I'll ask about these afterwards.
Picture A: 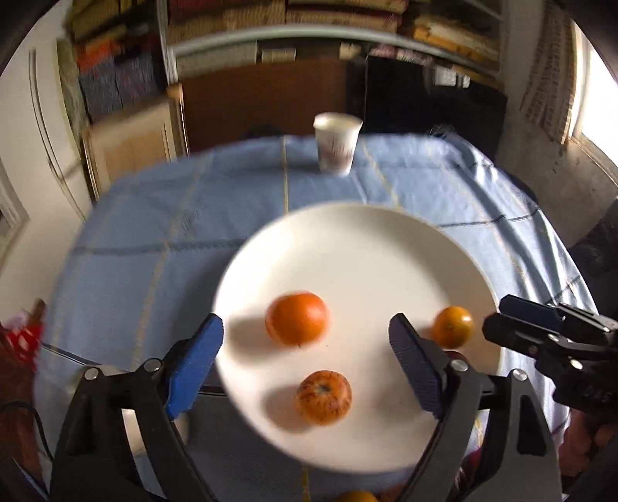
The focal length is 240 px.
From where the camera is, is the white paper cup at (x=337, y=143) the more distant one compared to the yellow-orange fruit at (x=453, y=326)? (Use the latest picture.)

Yes

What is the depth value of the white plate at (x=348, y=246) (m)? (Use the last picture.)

0.254 metres

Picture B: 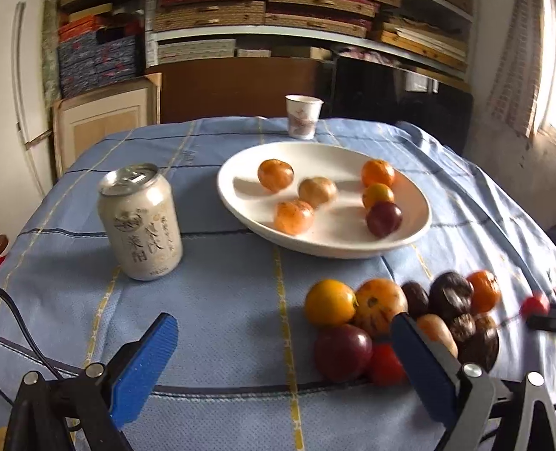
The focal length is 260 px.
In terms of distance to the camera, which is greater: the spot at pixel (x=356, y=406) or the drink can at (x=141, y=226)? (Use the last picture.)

The drink can at (x=141, y=226)

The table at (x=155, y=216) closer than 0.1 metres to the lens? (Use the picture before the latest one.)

No

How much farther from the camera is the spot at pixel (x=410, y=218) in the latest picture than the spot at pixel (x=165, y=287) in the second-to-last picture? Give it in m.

0.050 metres

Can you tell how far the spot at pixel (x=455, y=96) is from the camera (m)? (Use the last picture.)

1.183 metres

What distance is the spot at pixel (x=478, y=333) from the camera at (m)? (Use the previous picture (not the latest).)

0.169 metres

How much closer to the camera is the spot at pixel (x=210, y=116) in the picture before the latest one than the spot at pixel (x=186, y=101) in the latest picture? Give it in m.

0.221 metres

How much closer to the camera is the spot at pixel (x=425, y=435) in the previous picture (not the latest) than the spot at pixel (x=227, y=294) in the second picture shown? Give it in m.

0.091 metres

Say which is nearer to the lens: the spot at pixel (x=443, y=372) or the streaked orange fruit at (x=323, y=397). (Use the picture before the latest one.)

The spot at pixel (x=443, y=372)

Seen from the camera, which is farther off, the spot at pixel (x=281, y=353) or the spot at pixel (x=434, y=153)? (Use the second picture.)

The spot at pixel (x=434, y=153)

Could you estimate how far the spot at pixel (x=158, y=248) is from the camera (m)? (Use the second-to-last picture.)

0.270 metres

